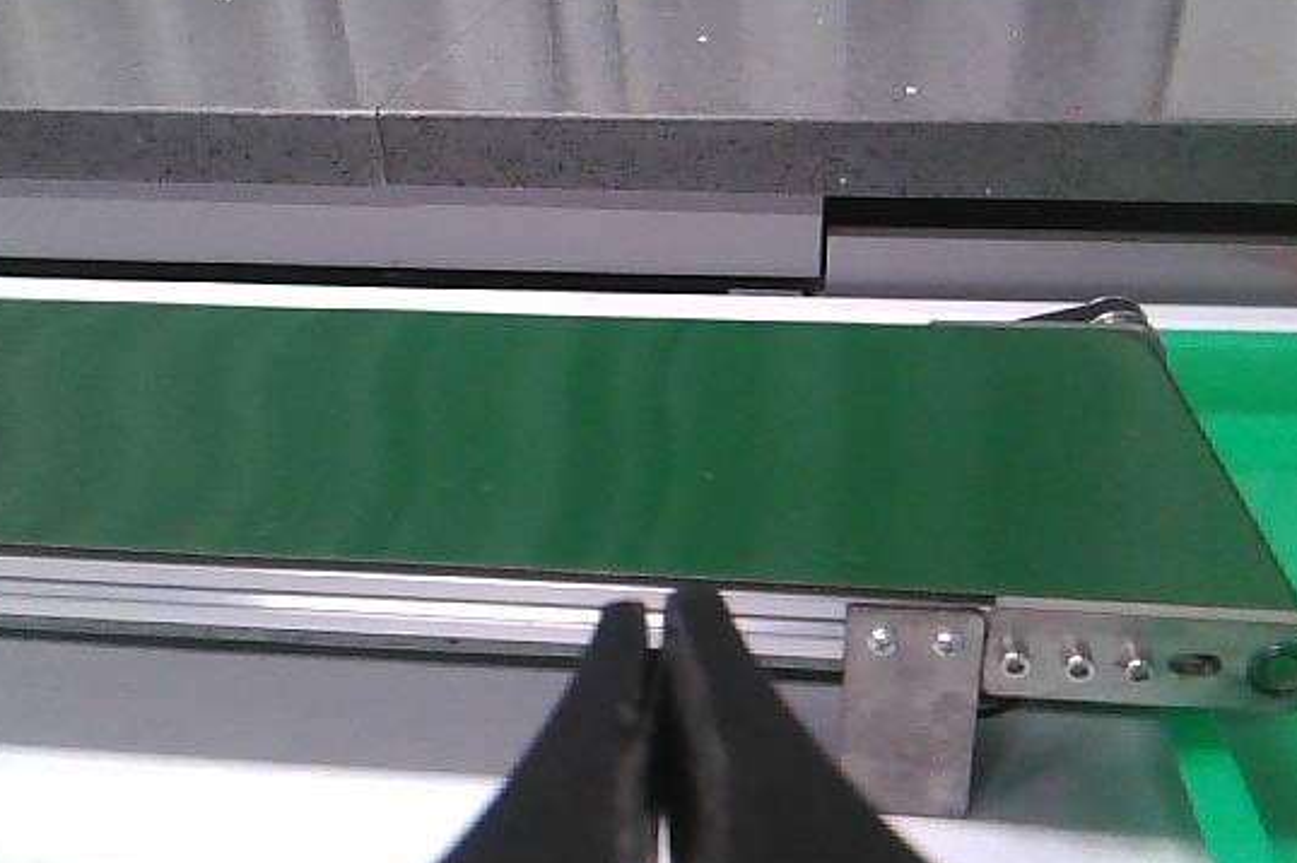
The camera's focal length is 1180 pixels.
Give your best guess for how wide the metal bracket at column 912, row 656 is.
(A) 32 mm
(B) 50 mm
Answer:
(A) 32 mm
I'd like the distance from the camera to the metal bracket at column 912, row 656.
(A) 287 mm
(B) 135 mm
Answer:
(A) 287 mm
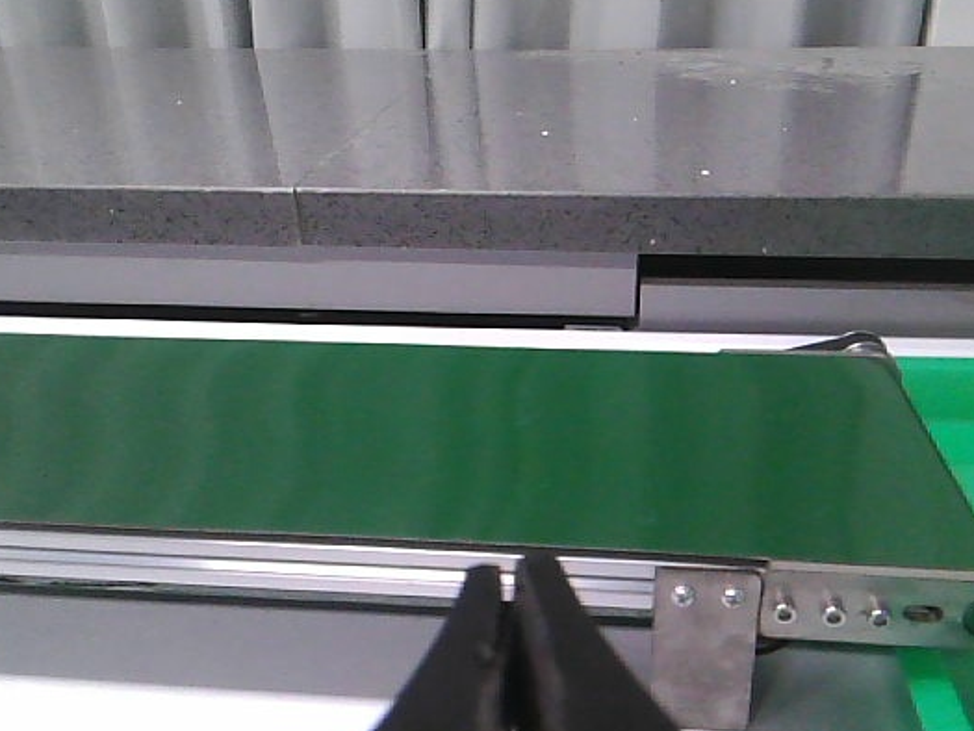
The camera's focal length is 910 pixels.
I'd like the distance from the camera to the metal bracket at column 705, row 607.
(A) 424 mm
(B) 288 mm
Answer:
(B) 288 mm
